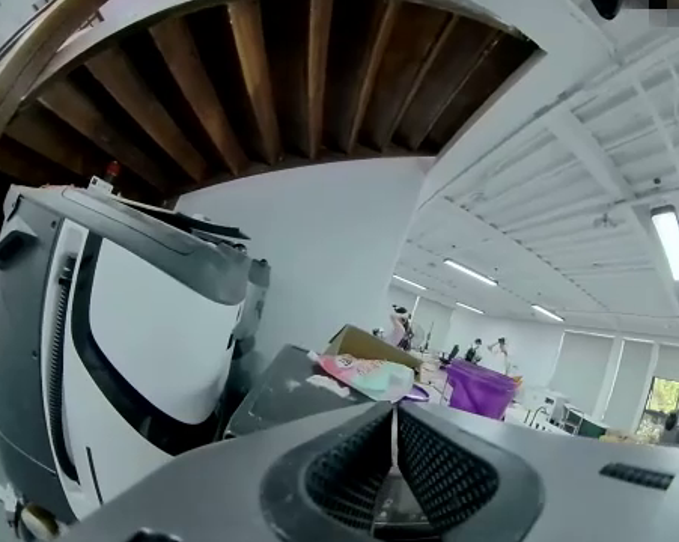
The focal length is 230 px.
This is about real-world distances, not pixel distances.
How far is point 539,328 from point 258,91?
6.70 m

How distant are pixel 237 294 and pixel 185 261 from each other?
7.01 inches

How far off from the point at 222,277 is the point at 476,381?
579 millimetres

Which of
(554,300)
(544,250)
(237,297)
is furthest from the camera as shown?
(554,300)

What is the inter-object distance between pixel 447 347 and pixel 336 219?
594.5cm

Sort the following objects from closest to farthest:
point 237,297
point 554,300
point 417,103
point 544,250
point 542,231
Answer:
point 237,297
point 417,103
point 542,231
point 544,250
point 554,300

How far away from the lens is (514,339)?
465.6cm

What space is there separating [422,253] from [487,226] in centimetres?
150.1

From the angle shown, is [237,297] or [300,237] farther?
[300,237]

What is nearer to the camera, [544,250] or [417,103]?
[417,103]

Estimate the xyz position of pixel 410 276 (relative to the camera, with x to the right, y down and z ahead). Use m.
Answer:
(1.573, 0.110, 4.926)

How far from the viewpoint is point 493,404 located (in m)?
0.34

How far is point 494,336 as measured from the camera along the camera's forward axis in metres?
5.09

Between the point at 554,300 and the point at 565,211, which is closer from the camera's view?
the point at 565,211

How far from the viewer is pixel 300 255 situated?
5.207 ft

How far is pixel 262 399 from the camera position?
36.3cm

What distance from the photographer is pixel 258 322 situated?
4.340 feet

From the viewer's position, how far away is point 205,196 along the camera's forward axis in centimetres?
155.5

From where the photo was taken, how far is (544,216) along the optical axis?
1.71 metres

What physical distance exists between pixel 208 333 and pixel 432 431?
51.7 centimetres

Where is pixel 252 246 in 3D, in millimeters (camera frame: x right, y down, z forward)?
(-594, -170, 1558)

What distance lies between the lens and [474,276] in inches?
134.67

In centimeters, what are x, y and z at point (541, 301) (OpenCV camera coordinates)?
(410.2, 59.1, 350.3)
